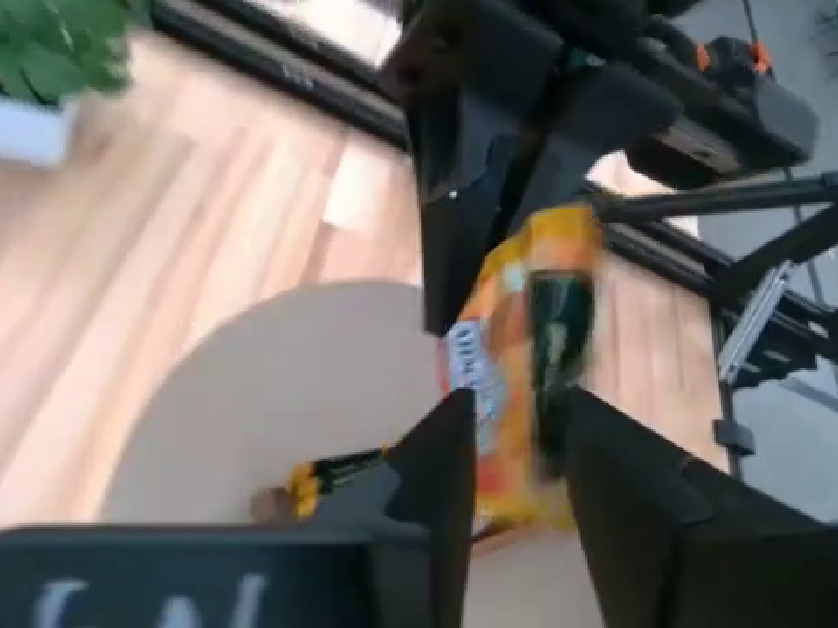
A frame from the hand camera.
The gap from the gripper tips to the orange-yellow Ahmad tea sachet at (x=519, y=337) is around 2.3 cm.
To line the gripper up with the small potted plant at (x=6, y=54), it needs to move 25.1 cm left.
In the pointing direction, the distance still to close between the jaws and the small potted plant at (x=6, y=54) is 22.1 cm.
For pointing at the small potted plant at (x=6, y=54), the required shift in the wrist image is up.
